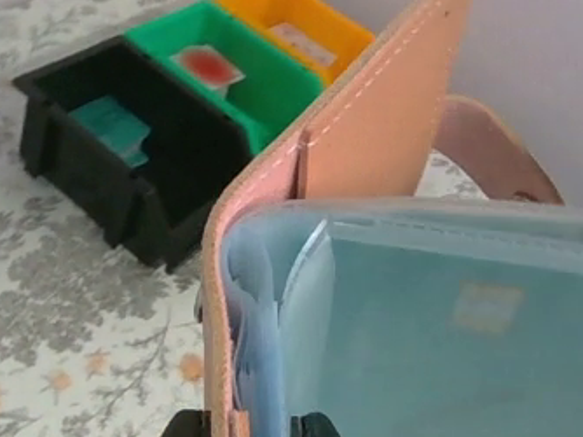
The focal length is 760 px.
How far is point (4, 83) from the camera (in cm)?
67.5
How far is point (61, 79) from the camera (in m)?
0.598
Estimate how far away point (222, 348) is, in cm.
8.2
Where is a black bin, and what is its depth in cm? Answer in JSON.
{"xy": [145, 200], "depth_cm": 53.0}
